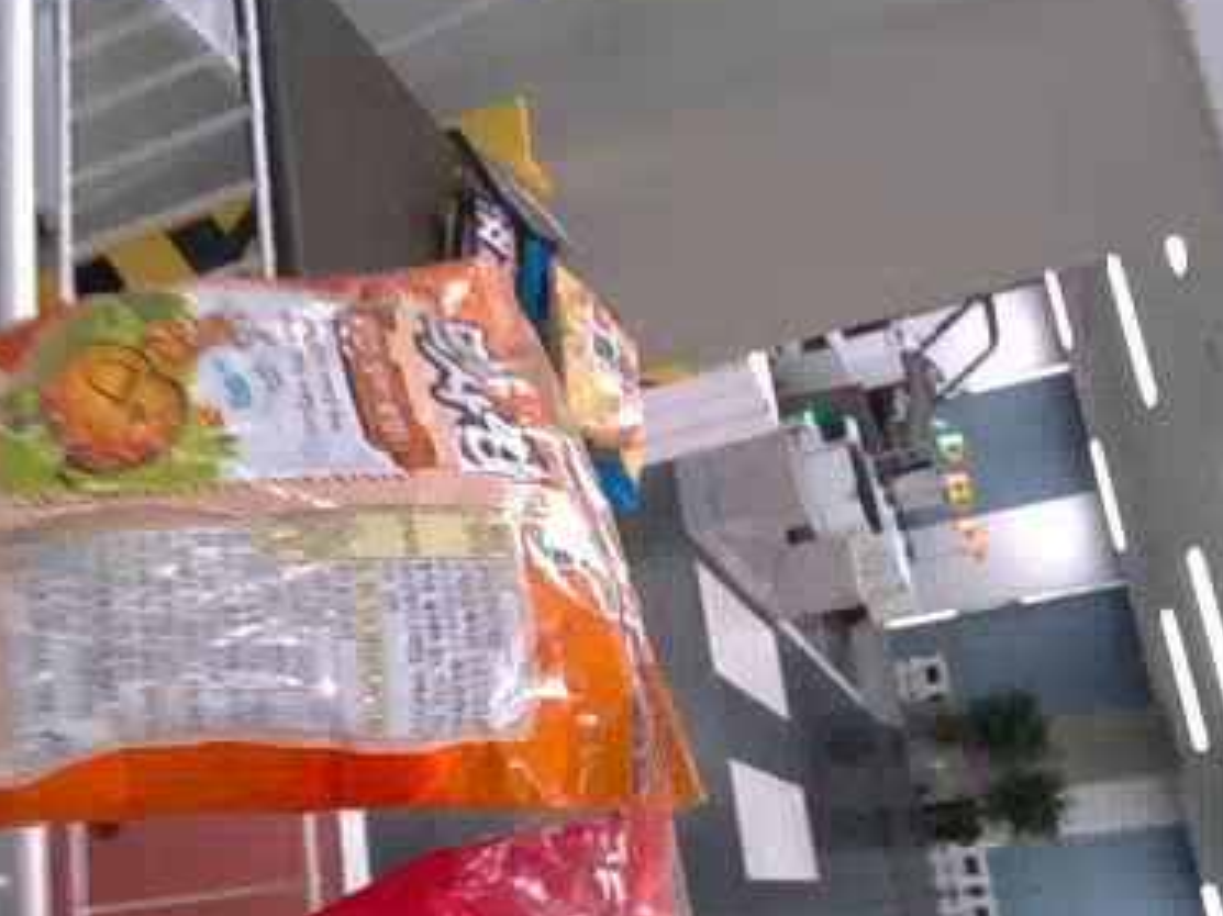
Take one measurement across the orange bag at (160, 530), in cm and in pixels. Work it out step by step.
Real span ≈ 12.7 cm
Endpoints: (136, 291), (189, 813)
Apparent span = √((189 − 136)² + (813 − 291)²) = 525 px
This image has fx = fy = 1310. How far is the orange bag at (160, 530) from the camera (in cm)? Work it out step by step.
Depth = focal length × real span ÷ apparent span = 1310 × 12.7 ÷ 525 = 31.7 cm
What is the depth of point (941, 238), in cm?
185.8
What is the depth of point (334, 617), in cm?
29.0
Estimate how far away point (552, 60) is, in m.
1.61
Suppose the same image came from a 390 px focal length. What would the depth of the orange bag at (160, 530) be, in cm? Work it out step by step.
Depth = focal length × real span ÷ apparent span = 390 × 12.7 ÷ 525 = 9.4 cm
